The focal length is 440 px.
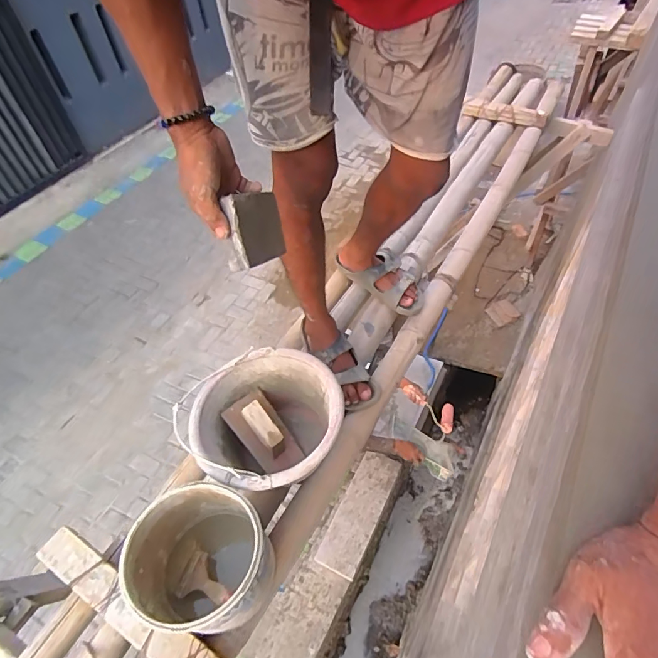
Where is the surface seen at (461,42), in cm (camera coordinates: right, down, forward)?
(16.9, -36.3, 55.0)

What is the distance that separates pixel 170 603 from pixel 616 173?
1.178m

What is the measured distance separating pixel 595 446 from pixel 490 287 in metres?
2.550

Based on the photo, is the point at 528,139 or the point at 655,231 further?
the point at 528,139

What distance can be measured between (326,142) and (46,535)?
2401 mm

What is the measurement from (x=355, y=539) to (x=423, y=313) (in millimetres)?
1297

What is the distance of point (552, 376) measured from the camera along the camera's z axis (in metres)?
0.673

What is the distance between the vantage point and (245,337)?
9.233 feet

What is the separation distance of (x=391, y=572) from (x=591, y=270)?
1967mm

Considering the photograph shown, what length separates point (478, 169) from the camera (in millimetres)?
1334

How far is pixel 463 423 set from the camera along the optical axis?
2581 millimetres

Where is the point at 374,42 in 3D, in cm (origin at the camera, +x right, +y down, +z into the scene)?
(5.8, -35.7, 54.6)

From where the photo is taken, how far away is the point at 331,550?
1904mm

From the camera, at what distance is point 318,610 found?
6.102ft

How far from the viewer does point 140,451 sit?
2.380 metres

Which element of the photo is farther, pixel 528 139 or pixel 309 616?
pixel 309 616

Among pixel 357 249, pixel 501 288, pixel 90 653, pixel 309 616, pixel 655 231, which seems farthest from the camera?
pixel 501 288

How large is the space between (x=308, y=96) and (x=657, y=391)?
1.634 feet

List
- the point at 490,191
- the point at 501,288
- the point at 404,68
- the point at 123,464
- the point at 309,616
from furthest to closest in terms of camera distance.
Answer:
the point at 501,288 → the point at 123,464 → the point at 309,616 → the point at 490,191 → the point at 404,68

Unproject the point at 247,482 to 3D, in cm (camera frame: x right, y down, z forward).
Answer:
(-11.8, 22.6, 64.5)

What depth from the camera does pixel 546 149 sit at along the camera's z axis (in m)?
1.617

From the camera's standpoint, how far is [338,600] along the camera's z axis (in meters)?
1.886

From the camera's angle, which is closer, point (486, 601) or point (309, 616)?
point (486, 601)
